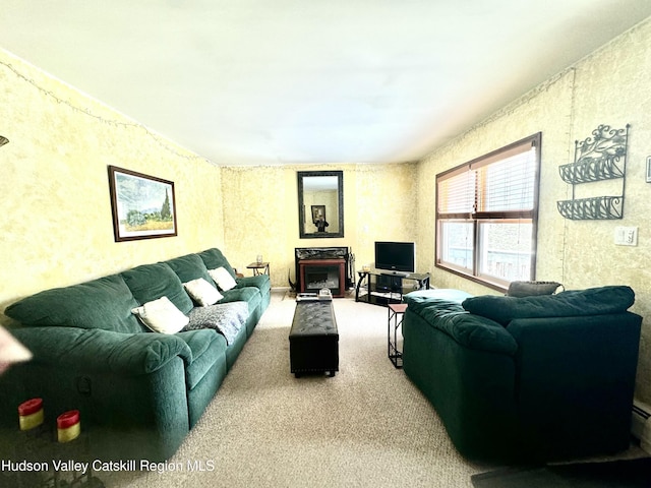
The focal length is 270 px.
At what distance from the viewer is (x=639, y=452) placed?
1.52 metres

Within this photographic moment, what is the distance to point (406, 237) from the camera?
5352mm

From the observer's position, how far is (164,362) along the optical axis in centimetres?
150

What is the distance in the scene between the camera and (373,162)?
5105 millimetres

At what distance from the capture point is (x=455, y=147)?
148 inches

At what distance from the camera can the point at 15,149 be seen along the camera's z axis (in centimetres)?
173

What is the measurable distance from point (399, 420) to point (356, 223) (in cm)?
383

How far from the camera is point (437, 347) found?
1.74 metres

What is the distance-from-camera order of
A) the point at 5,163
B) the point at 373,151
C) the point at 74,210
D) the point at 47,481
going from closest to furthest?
the point at 47,481, the point at 5,163, the point at 74,210, the point at 373,151

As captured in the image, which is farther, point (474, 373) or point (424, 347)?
point (424, 347)

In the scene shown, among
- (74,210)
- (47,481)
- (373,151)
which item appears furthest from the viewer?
(373,151)

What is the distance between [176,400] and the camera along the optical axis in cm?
159

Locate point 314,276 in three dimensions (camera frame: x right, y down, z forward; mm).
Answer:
(-199, 596, 4992)

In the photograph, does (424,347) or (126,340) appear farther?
(424,347)

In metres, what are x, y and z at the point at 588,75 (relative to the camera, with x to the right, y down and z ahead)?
(1.83, -1.17, 1.87)

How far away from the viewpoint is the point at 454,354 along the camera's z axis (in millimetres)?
1539

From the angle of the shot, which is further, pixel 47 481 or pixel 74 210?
pixel 74 210

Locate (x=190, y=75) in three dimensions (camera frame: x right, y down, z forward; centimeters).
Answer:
(-100, -125, 199)

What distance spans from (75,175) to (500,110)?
395 cm

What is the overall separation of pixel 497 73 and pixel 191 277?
3591 mm

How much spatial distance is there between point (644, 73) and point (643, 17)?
296mm

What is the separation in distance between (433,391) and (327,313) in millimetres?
1263

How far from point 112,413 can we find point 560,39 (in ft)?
11.3
